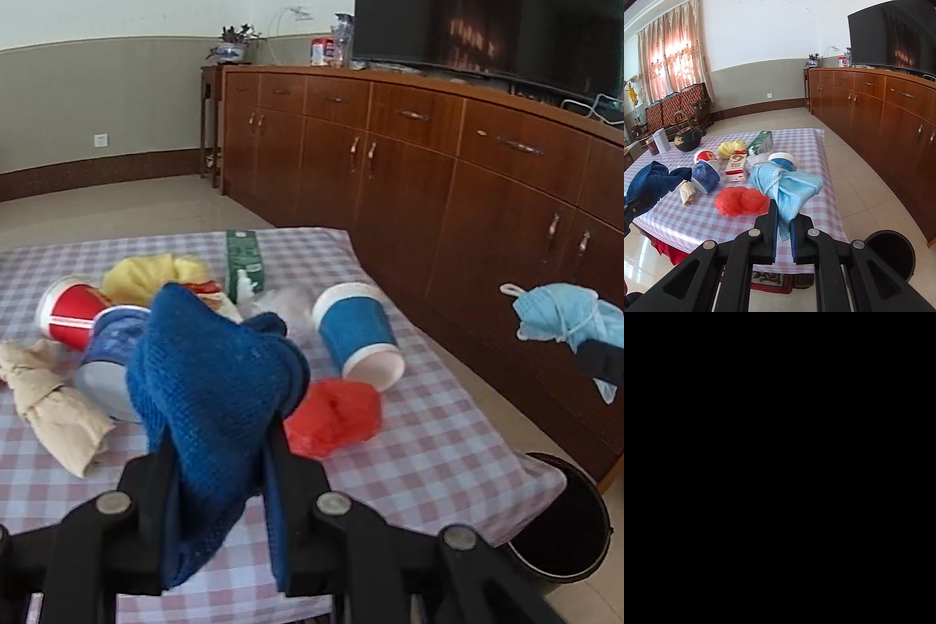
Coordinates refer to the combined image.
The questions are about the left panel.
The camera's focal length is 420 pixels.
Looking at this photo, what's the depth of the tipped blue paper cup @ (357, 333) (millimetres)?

Maybe 349 millimetres.

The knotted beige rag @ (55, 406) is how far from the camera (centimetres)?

The camera is 25.0 centimetres from the knotted beige rag @ (55, 406).

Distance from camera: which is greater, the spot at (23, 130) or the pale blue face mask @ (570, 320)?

It's the spot at (23, 130).

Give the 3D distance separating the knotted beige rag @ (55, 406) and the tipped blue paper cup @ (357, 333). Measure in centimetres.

The distance is about 24.2 centimetres.

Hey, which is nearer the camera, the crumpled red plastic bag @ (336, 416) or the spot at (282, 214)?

Looks like the crumpled red plastic bag @ (336, 416).

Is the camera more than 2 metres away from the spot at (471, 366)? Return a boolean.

false

